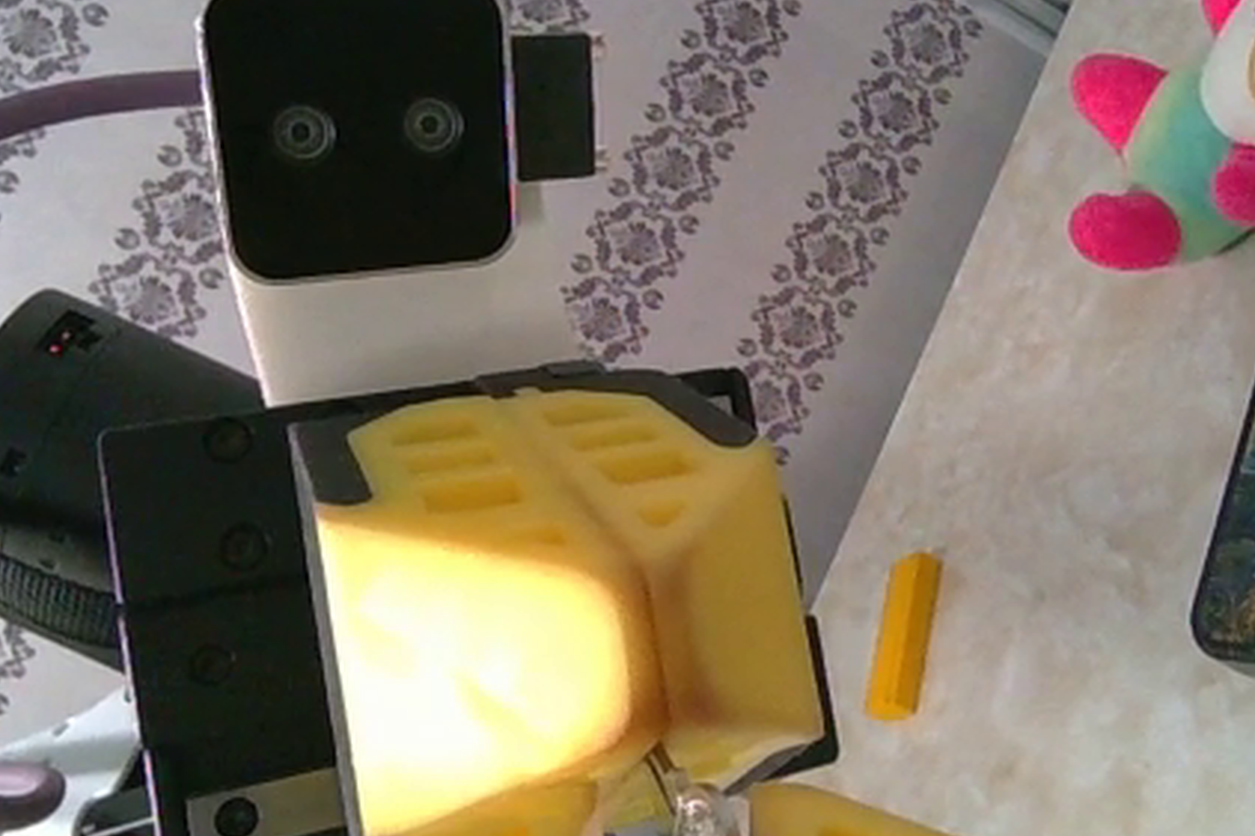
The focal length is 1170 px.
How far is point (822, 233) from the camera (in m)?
0.86
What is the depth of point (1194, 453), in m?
0.50
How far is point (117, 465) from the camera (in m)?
0.16
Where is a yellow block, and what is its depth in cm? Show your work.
Pixel: (896, 676)
Opposite edges: (889, 718), (920, 554)
Apparent size = √((920 - 889)² + (718 - 554)²) = 167 px
True size ≈ 9.1 cm
Distance = focal length · true size / apparent size = 1170 · 9.1 / 167 = 63.8 cm
